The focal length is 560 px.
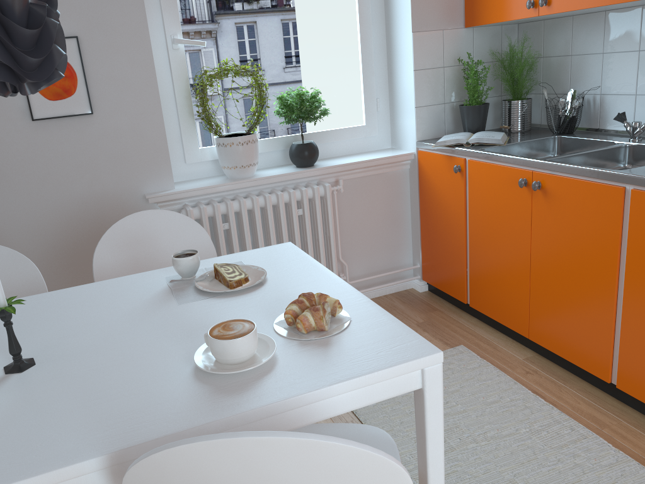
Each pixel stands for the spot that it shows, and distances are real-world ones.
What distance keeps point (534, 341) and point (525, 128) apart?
1.16 meters

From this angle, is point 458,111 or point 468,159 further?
point 458,111

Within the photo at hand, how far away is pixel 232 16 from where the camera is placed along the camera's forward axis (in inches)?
107

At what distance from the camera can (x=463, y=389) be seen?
2236mm

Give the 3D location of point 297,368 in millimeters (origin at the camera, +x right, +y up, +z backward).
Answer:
(-15, -245, -1031)

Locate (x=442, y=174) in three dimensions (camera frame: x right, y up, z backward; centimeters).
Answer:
(69, 31, -281)

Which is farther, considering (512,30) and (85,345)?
(512,30)

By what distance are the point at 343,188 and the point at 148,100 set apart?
108cm

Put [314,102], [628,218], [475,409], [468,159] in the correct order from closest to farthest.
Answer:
[628,218] → [475,409] → [468,159] → [314,102]

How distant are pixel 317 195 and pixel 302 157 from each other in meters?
0.21

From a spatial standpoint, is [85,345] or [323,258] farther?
[323,258]

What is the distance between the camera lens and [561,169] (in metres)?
2.09

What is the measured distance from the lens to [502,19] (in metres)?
2.65

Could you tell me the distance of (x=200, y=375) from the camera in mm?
1040

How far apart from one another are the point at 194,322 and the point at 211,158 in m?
1.70

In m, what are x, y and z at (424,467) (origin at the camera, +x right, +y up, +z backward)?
(0.24, -0.46, -1.11)

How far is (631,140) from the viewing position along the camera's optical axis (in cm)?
239

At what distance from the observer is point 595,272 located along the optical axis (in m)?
2.03

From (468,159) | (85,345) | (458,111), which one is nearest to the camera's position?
(85,345)

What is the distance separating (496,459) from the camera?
1.84m

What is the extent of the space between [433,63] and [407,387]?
2.26m

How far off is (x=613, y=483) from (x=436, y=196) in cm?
156

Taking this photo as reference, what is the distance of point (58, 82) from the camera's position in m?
2.36
